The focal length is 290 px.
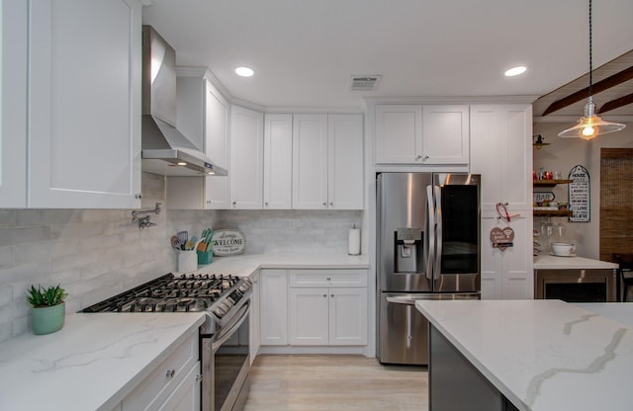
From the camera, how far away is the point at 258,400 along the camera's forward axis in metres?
2.19

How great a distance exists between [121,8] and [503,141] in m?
3.08

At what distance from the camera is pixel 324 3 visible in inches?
59.7

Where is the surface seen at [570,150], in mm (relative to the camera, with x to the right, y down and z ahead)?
(3034, -657, 3475)

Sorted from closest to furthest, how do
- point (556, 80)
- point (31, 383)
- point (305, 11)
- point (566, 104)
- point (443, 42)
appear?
point (31, 383) → point (305, 11) → point (443, 42) → point (556, 80) → point (566, 104)

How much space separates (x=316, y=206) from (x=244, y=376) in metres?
1.68

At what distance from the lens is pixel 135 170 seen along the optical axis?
1.41 m

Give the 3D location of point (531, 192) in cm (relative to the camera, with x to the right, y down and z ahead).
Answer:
(207, -13, 280)

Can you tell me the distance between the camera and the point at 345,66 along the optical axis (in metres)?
2.21

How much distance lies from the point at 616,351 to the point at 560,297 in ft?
7.28

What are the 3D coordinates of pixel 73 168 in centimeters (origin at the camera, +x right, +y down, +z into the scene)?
(-88, -13, 105)

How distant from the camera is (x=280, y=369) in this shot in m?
2.61

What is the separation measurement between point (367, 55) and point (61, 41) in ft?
5.56

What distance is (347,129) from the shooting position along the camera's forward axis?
3131 mm

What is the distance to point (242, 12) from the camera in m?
1.59

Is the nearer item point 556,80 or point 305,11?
point 305,11

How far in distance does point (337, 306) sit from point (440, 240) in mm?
1129

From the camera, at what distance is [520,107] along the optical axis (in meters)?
2.79

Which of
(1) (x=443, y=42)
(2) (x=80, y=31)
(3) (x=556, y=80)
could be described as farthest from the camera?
(3) (x=556, y=80)

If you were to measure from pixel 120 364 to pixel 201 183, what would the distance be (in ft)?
4.97

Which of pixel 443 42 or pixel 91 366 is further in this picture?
pixel 443 42

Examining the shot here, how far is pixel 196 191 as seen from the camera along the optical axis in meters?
2.27

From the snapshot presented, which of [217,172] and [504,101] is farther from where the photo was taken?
[504,101]
